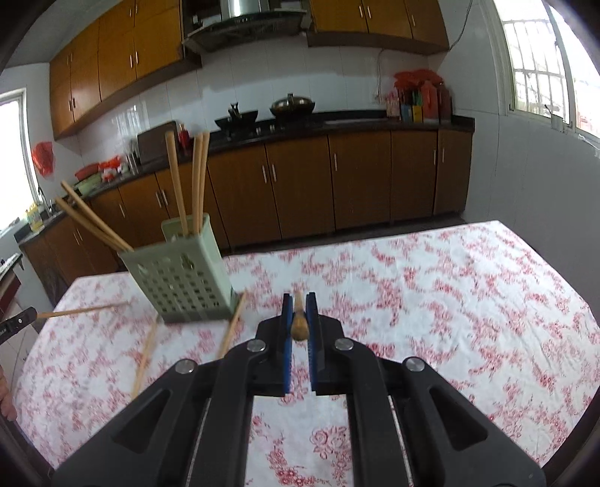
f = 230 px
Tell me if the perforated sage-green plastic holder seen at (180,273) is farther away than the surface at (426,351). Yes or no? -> Yes.
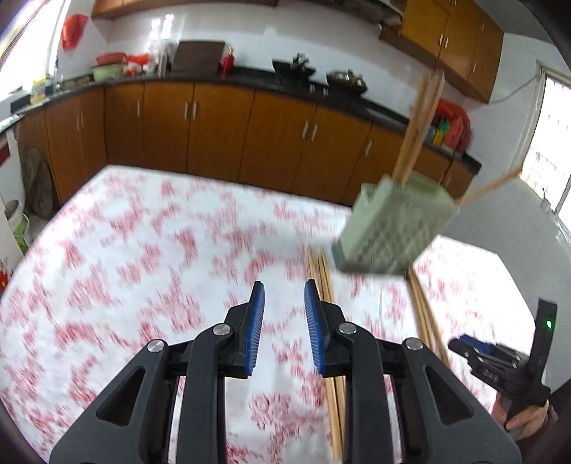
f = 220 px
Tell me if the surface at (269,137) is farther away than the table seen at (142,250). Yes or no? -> Yes.
